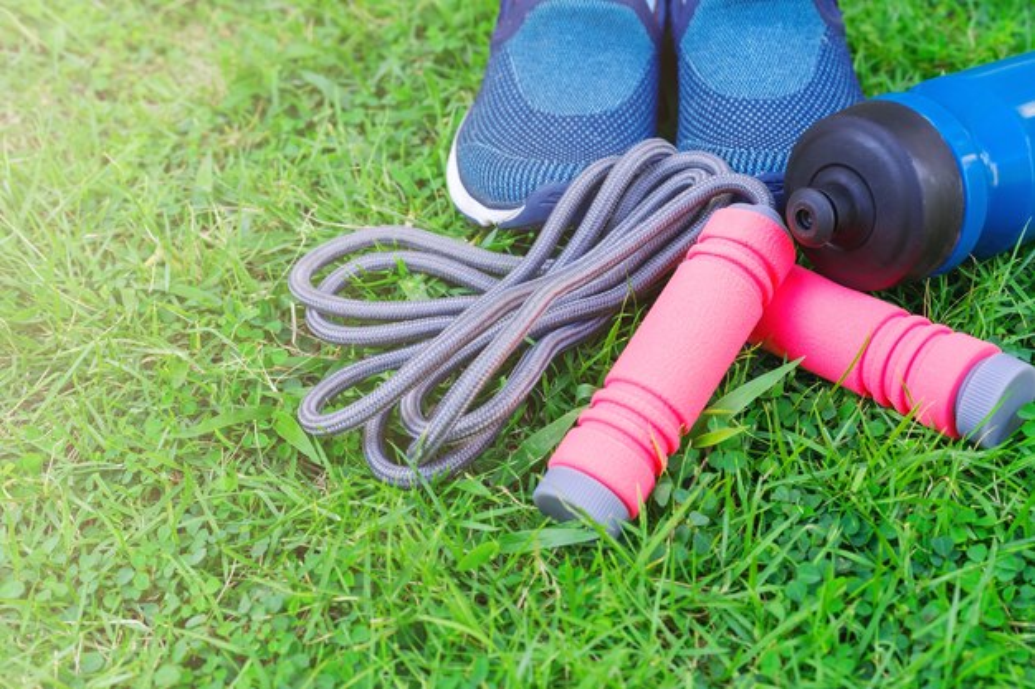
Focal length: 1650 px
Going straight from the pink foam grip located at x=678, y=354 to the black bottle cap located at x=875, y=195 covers 3.8 in.
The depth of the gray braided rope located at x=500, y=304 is 25.2 in.
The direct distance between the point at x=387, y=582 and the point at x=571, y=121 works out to 8.9 in.
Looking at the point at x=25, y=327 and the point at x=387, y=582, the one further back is the point at x=25, y=327.
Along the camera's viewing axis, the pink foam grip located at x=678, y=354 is 24.2 in out.
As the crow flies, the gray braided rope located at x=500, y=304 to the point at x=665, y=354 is 2.7 in.
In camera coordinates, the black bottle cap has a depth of 24.6 in.
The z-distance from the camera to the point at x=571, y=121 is 28.2 in.
